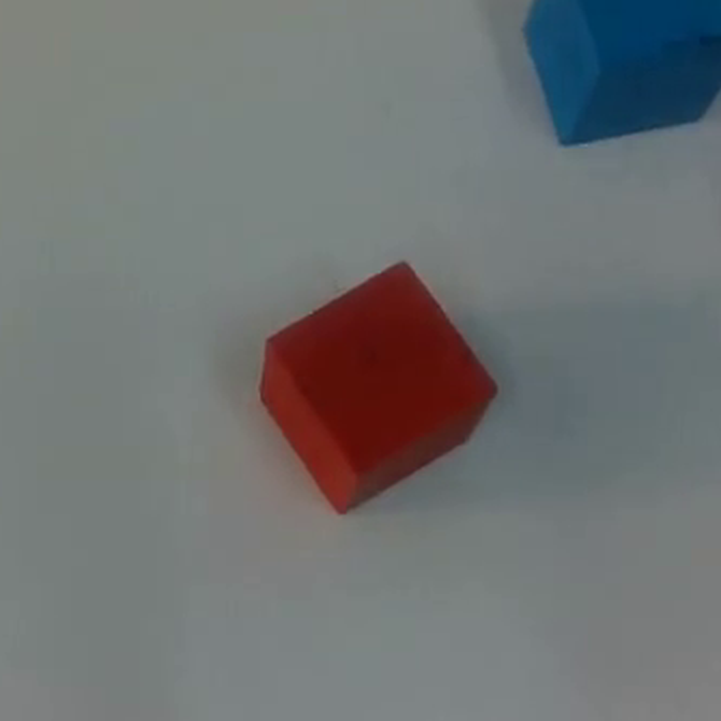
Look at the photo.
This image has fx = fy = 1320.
the red cube @ (377, 384) broader than 36 mm
Return a boolean.
Answer:
true
What's the spatial distance between the blue cube @ (635, 31) and the red cube @ (377, 384)?
Answer:
I get 145 mm.
The blue cube @ (635, 31) — depth?
Answer:
Roughly 416 mm.
